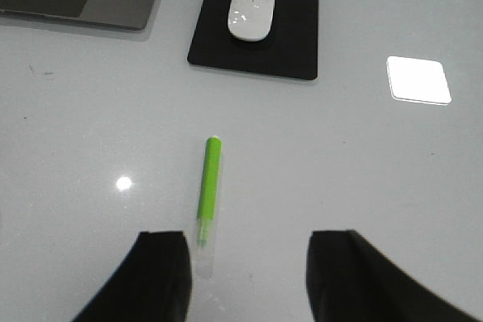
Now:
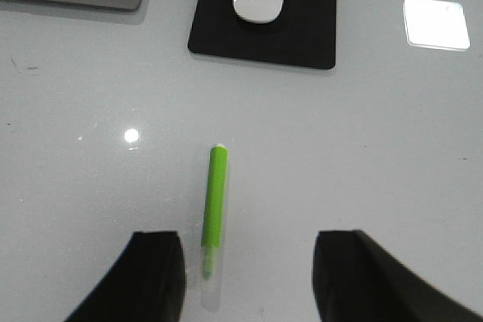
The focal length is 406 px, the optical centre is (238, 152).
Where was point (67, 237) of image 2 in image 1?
[74, 213]
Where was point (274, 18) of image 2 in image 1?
[264, 37]
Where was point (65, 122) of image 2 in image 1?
[76, 118]
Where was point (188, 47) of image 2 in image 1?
[188, 60]
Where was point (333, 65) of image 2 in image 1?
[316, 77]
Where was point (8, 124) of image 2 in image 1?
[25, 118]
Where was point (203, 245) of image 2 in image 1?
[198, 218]
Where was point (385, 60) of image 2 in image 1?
[361, 74]
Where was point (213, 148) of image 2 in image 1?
[209, 139]
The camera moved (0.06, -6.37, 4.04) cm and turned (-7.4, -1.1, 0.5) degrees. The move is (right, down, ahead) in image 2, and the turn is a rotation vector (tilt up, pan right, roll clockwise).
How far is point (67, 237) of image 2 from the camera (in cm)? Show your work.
In image 1: (74, 213)
Lens distortion: small
Without the rotation = (74, 213) rotated by (7.4, 1.1, -0.5) degrees = (85, 161)
Disparity in y = 161 - 237 = -76 px
Pixels from centre = 161 - 152 = 9 px
Depth = (focal length * move down - pixels from centre * move ahead) / disparity = (406 * (-6.37) - 9 * 4.04) / (-76) = (-2586.22 - 36.36) / (-76) = -2622.58 / (-76) = 34.5 cm
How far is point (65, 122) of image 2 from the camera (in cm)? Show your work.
In image 1: (76, 118)
Lens distortion: small
Without the rotation = (76, 118) rotated by (7.4, 1.1, -0.5) degrees = (81, 66)
Disparity in y = 66 - 122 = -56 px
Pixels from centre = 66 - 152 = -86 px
Depth = (focal length * move down - pixels from centre * move ahead) / disparity = (406 * (-6.37) - (-86) * 4.04) / (-56) = (-2586.22 - (-347.44)) / (-56) = -2238.78 / (-56) = 40.0 cm
